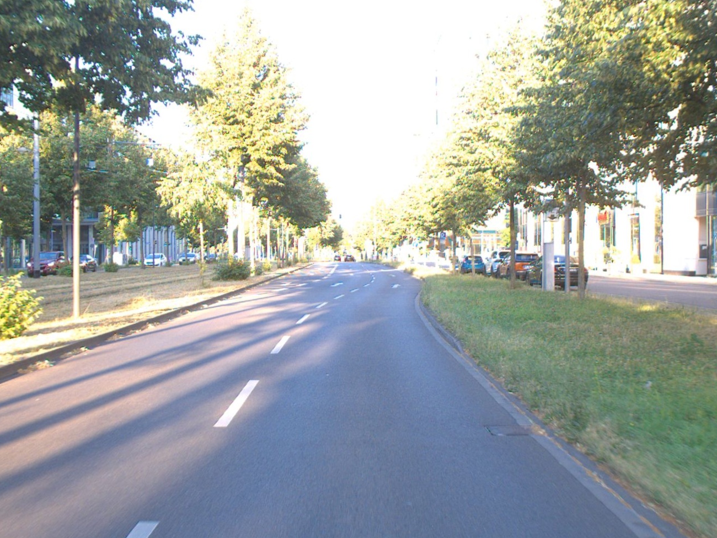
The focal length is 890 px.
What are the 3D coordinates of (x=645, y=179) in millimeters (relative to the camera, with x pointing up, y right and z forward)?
(1490, 4970, 15345)

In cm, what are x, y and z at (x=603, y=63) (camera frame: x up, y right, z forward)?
(282, 353, 1273)

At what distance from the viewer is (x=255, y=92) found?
41.2 m

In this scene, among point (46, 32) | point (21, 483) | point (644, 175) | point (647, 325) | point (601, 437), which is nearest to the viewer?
point (21, 483)

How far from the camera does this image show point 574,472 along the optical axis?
6.70 metres

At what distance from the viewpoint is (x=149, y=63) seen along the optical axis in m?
13.6

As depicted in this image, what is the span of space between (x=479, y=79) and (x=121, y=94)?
18.8m

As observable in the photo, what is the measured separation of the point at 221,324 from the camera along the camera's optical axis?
63.3 feet

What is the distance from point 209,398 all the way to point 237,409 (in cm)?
86

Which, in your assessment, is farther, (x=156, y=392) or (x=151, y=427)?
(x=156, y=392)

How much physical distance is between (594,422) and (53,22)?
344 inches

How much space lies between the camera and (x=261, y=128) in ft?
133

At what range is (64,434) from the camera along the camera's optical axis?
774 cm

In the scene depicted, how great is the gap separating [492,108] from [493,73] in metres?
2.26

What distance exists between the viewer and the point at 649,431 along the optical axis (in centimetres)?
729

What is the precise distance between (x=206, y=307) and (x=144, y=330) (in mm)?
7482

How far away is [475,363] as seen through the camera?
1309 cm

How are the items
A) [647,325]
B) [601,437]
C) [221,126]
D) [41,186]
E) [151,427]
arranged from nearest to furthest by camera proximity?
[601,437]
[151,427]
[647,325]
[221,126]
[41,186]

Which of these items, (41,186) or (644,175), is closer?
(644,175)

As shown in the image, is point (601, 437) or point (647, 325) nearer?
point (601, 437)

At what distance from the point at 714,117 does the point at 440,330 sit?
672 cm

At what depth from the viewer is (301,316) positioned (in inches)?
877

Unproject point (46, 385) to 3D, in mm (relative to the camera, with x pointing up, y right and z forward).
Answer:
(-1294, -3641, 10485)
